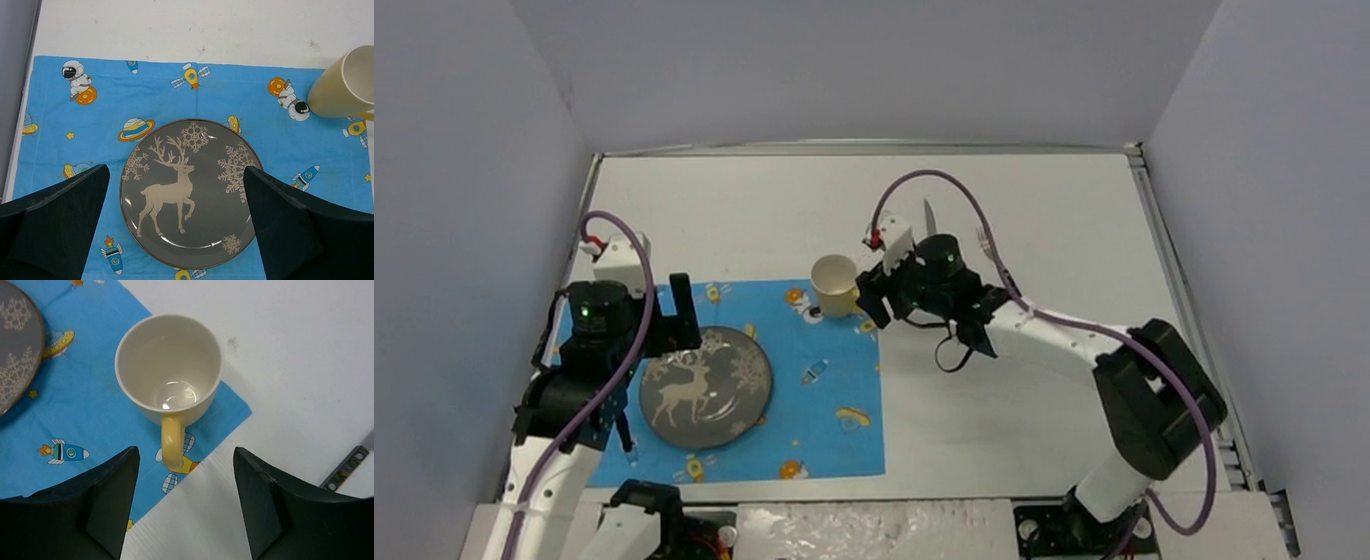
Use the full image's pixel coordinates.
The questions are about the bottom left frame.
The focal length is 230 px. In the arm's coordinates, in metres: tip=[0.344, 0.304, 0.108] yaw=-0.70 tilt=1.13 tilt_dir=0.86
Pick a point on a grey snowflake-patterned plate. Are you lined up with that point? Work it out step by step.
Grey snowflake-patterned plate: pixel (17, 350)
Where the gripper would land if lowered vertically: (185, 455)
Error right in the image ~ -0.197 m
Error up in the image ~ 0.132 m
Image right, in the arm's axes = (cos(yaw), sin(yaw)) = (cos(-0.70), sin(-0.70)) = (0.765, -0.644)
Image up, in the arm's axes = (-sin(yaw), cos(yaw)) = (0.644, 0.765)
Move = error right * image right + error up * image up = -0.197 * (0.765, -0.644) + 0.132 * (0.644, 0.765) = (-0.066, 0.228) m
New position = tip + move = (0.344, 0.304) + (-0.066, 0.228) = (0.278, 0.532) m
Length of the move = sqrt((-0.066)**2 + 0.228**2) = 0.237 m
Lined up (within 0.02 m)? 0.237 >= 0.02, so no
